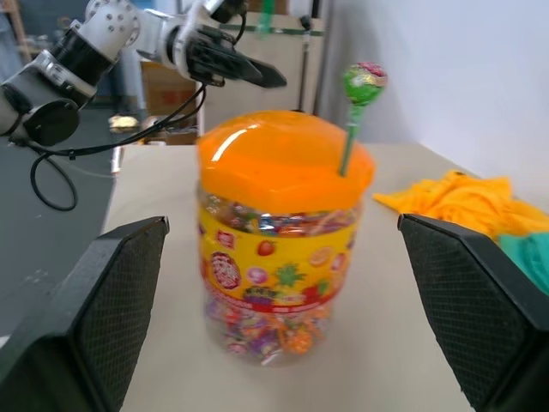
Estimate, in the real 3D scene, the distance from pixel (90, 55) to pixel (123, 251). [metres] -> ~0.375 m
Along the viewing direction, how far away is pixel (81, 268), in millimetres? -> ~65 mm
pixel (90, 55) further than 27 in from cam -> no
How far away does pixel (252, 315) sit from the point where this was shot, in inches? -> ~11.2 in
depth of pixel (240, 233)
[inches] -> ~9.7 in
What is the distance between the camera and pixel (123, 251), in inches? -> ~2.8 in
